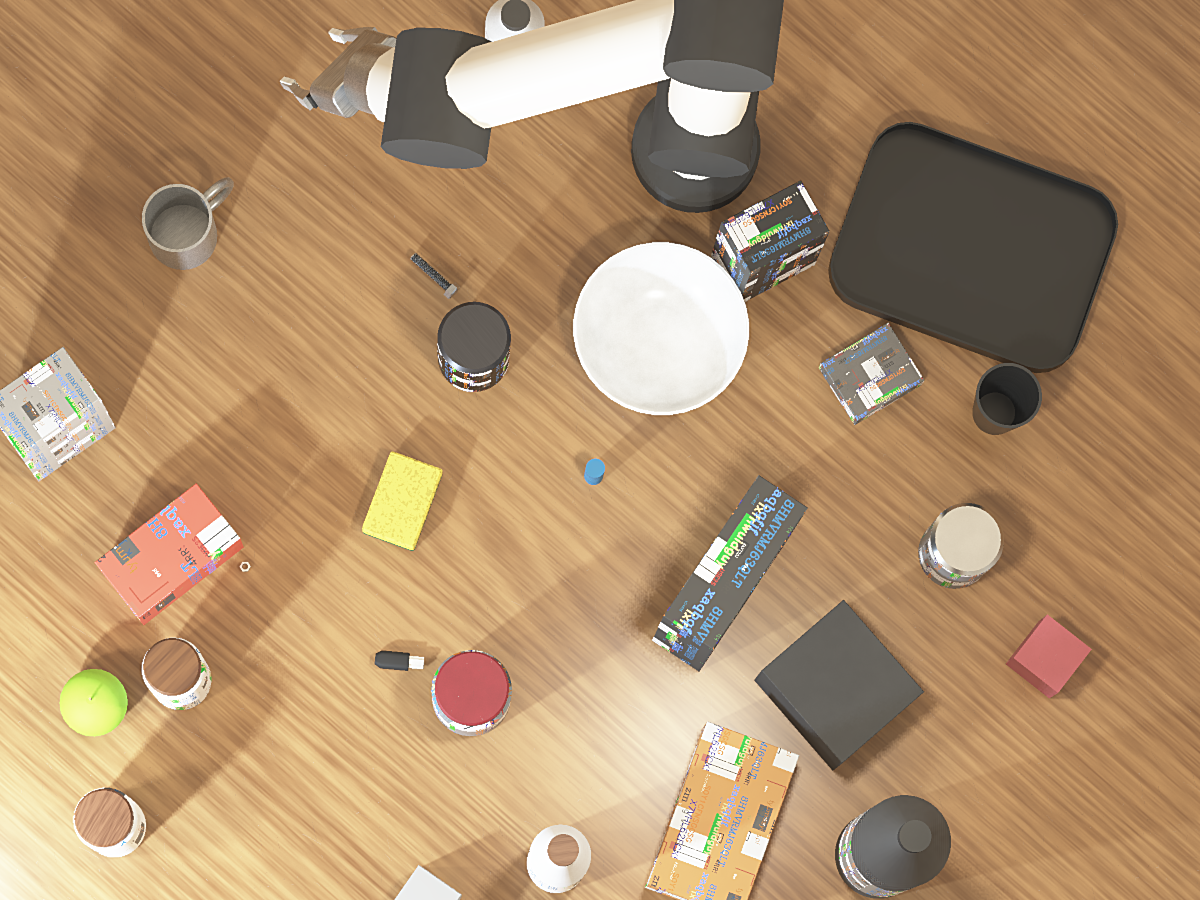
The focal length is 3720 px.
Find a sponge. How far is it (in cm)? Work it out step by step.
Position in the image: (402, 501)
Edges: (387, 541), (417, 460)
Size in the image = sqrt((417 - 387)**2 + (541 - 460)**2) = 86 px
Real size ~ 8.8 cm
Distance = focal length * real size / size in the image = 3720 * 8.8 / 86 = 380.7 cm
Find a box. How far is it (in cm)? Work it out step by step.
Position in the image: (169, 554)
Edges: (119, 593), (220, 514)
Size in the image = sqrt((220 - 119)**2 + (593 - 514)**2) = 128 px
Real size ~ 12.8 cm
Distance = focal length * real size / size in the image = 3720 * 12.8 / 128 = 372.0 cm
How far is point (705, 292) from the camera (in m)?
3.843
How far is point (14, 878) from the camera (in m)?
3.737
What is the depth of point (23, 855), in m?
3.741
